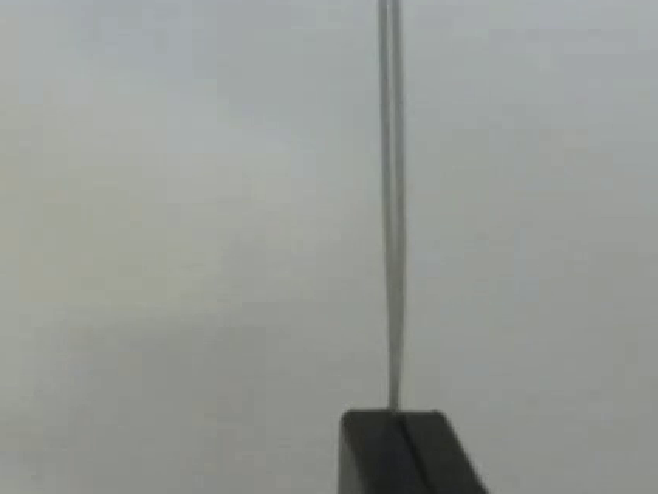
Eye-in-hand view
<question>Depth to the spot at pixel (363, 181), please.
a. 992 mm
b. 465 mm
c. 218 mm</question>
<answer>c</answer>
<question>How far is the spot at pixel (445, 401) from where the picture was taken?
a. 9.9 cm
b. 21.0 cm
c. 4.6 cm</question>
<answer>b</answer>
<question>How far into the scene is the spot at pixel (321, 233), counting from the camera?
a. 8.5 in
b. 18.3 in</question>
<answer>a</answer>
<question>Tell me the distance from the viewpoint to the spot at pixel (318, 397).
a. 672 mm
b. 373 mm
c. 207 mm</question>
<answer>c</answer>
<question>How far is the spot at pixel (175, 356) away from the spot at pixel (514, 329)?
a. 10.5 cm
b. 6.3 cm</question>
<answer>b</answer>
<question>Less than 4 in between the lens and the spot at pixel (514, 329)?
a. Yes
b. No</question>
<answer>b</answer>
